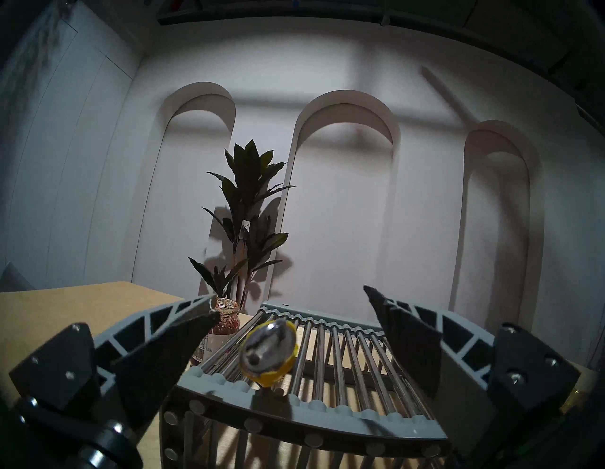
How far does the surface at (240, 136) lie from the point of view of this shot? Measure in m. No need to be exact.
About 1.8 m
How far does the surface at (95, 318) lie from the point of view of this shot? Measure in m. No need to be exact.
About 0.3 m
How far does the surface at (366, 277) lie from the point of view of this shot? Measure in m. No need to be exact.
About 1.7 m
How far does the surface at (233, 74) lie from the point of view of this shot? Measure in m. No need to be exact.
About 1.8 m
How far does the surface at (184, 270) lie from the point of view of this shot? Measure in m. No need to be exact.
About 1.9 m
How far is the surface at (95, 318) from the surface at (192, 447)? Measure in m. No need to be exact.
About 0.3 m
